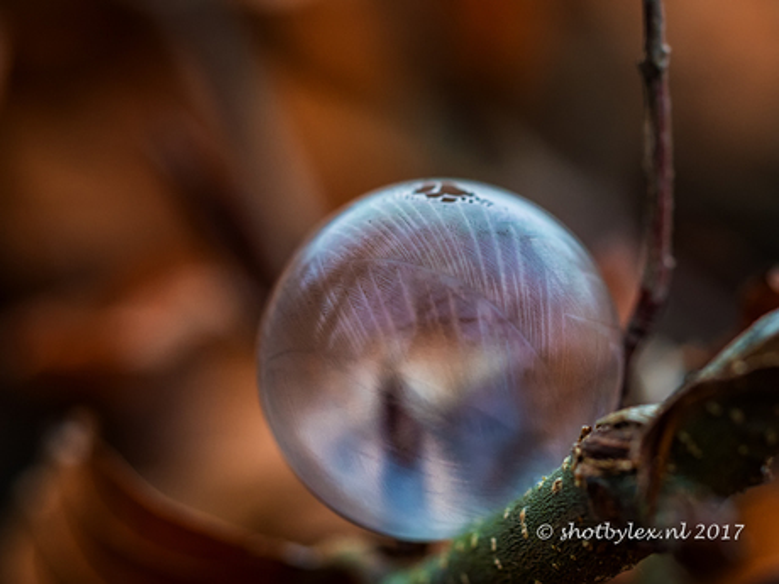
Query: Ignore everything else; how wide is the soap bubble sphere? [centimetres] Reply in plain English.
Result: Around 4.0cm, I'd say.
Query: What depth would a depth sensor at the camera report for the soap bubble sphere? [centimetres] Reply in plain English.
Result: I'd estimate 12.2cm.
